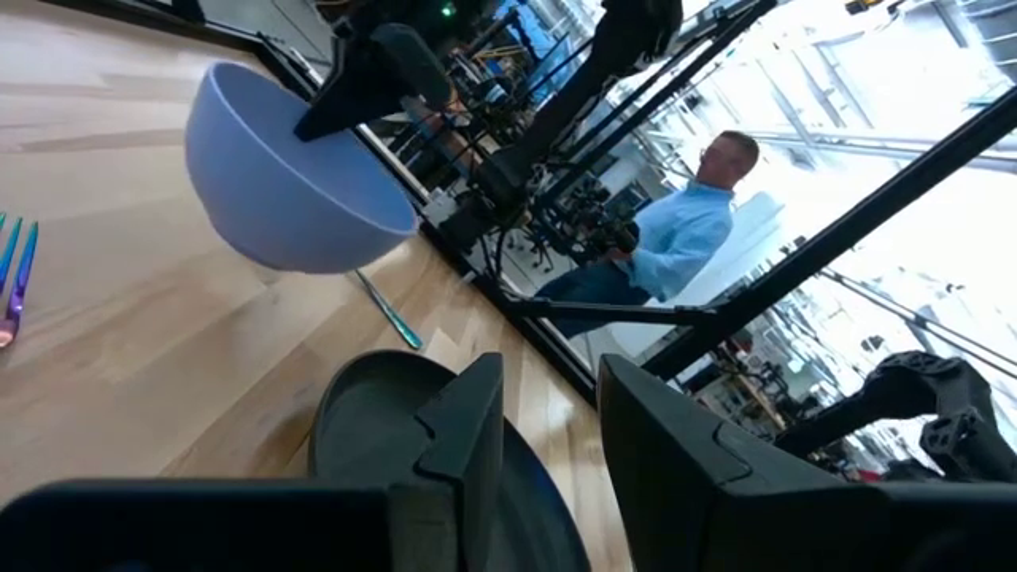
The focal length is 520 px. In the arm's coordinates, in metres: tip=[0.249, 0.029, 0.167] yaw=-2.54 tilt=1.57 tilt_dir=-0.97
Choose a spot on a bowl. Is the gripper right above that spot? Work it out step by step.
Bowl: at (305, 200)
Spot straight below the gripper: below the image
Gap right in the image ≈ -0.085 m
Gap up in the image ≈ 0.164 m
Image right, in the arm's axes = (cos(yaw), sin(yaw)) = (cos(-2.54), sin(-2.54)) = (-0.824, -0.566)
Image up, in the arm's axes = (-sin(yaw), cos(yaw)) = (0.566, -0.824)
Move = gap right * image right + gap up * image up = -0.085 * (-0.824, -0.566) + 0.164 * (0.566, -0.824) = (0.163, -0.087) m
New position = tip + move = (0.249, 0.029) + (0.163, -0.087) = (0.412, -0.058) m
Length of the move = sqrt(0.163^2 + (-0.087)^2) = 0.185 m
Lined up (within 0.02 m)? 0.185 >= 0.02, so no
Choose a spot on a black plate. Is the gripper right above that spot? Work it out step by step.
Black plate: at (386, 382)
Spot straight below the gripper: below the image
Gap right in the image ≈ 0.032 m
Gap up in the image ≈ 0.243 m
Image right, in the arm's axes = (cos(yaw), sin(yaw)) = (cos(-2.54), sin(-2.54)) = (-0.824, -0.566)
Image up, in the arm's axes = (-sin(yaw), cos(yaw)) = (0.566, -0.824)
Move = gap right * image right + gap up * image up = 0.032 * (-0.824, -0.566) + 0.243 * (0.566, -0.824) = (0.111, -0.218) m
New position = tip + move = (0.249, 0.029) + (0.111, -0.218) = (0.360, -0.189) m
Length of the move = sqrt(0.111^2 + (-0.218)^2) = 0.245 m
Lined up (within 0.02 m)? 0.245 >= 0.02, so no
